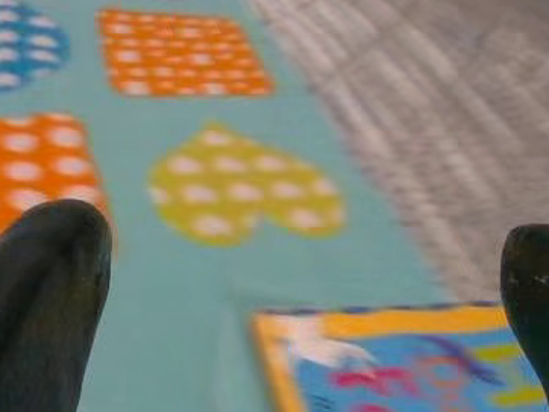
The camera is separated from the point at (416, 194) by 45.2 centimetres.
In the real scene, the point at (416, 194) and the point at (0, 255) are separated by 40.1 centimetres, point to point.
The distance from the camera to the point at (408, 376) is 30.6 centimetres.
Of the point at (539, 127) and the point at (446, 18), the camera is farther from the point at (446, 18).
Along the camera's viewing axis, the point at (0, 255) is 7.7 centimetres out.
